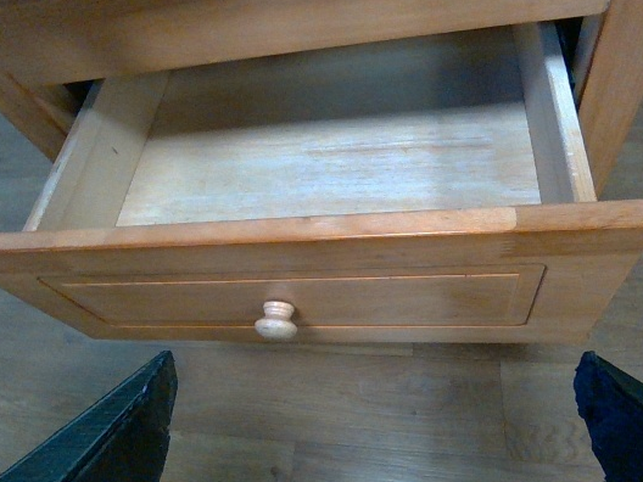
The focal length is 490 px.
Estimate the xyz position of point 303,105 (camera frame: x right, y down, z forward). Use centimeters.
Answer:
(-1.6, -12.1, 43.8)

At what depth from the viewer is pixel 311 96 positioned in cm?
44.1

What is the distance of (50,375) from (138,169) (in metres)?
0.466

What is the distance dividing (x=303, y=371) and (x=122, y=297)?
365 mm

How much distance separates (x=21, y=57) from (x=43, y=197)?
0.093 meters

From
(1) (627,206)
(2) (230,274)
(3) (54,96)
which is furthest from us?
(3) (54,96)

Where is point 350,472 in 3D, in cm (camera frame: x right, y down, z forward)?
(3.3, 27.1, 55.5)

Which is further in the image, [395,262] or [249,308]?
[249,308]

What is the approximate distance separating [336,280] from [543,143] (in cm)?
17.4

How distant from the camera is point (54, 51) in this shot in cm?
31.8

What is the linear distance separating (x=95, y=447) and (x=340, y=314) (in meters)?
0.235

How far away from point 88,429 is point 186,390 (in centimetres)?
62.4

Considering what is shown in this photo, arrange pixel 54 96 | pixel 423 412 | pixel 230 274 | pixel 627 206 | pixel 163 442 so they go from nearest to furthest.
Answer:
pixel 163 442 → pixel 627 206 → pixel 230 274 → pixel 54 96 → pixel 423 412

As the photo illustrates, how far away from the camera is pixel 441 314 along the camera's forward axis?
0.936 feet

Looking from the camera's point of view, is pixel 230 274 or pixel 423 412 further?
pixel 423 412

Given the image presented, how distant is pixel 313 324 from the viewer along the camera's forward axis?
0.318 meters

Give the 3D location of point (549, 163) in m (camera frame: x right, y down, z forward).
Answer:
(0.142, -0.048, 0.301)

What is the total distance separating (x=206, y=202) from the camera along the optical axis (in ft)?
1.316

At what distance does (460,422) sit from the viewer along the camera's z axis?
1.830 ft

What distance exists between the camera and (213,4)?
276mm

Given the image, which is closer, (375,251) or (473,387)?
(375,251)

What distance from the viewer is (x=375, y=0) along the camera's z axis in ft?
0.871

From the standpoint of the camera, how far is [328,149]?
40.4 cm
